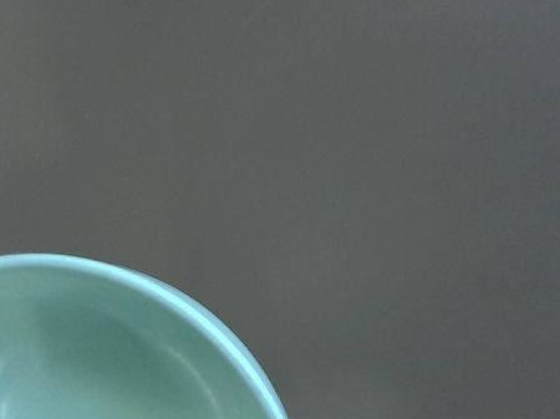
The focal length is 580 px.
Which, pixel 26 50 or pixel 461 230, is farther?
pixel 26 50

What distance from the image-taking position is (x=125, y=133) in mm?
226

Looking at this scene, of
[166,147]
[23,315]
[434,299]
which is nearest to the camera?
[23,315]

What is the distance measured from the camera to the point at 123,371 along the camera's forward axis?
191 millimetres

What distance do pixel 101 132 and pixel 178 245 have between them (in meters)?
0.056

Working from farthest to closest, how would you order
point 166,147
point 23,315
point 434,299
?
point 166,147 > point 434,299 > point 23,315

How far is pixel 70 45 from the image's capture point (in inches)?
9.00

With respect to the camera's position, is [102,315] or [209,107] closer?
[102,315]

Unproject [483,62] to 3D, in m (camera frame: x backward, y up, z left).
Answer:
(-0.189, 0.048, -0.066)

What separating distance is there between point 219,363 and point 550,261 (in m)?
0.115

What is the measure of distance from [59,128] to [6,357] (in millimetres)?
96

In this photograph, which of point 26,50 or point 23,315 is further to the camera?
point 26,50

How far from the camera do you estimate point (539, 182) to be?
0.188 metres

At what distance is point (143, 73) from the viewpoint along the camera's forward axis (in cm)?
22.1

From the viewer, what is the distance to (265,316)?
217 mm

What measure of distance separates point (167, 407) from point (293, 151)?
0.323ft

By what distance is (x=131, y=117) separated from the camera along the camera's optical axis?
0.737 feet

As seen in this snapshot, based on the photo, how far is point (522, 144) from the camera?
188mm

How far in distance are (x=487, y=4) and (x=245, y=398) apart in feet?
0.510

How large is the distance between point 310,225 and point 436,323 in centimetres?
5.5

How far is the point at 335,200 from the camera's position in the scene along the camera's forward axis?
20.8cm

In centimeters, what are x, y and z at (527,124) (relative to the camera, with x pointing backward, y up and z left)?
(-18.7, 2.7, -7.9)

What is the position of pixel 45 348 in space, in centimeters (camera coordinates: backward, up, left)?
(-18.5, -4.5, 7.6)
